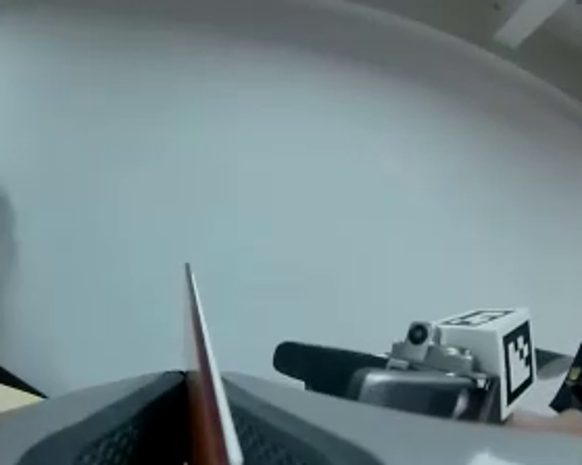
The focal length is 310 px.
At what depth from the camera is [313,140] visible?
1.479 metres

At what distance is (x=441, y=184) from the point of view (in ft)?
5.084

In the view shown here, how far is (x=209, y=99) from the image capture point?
4.695 feet

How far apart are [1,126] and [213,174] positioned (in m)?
1.360

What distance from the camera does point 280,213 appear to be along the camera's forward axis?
143.6cm

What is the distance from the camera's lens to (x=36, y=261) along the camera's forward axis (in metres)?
1.257

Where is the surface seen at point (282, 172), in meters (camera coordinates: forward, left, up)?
(1.450, 0.031, 0.273)

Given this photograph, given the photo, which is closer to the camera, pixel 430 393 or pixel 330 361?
pixel 430 393

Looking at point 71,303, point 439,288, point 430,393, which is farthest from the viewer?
point 439,288

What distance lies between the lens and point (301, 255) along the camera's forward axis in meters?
1.437

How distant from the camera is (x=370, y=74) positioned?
60.81 inches

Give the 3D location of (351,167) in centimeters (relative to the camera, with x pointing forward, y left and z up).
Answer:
(149.3, -28.2, 29.2)

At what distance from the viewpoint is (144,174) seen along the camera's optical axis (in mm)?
1366

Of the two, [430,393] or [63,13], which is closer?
[430,393]

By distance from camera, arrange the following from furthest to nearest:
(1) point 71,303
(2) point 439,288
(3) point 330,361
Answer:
1. (2) point 439,288
2. (1) point 71,303
3. (3) point 330,361

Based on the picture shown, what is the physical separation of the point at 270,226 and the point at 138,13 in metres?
1.422

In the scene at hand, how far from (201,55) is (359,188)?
1025 mm

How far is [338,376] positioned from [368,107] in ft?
4.937

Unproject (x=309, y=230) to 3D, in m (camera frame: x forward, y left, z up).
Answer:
(1.448, -0.084, 0.009)

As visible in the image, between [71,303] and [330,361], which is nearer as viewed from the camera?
[330,361]

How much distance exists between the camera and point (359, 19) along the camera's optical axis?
1.551 meters

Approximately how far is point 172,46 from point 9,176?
3.866 feet

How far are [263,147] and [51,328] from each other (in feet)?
4.610
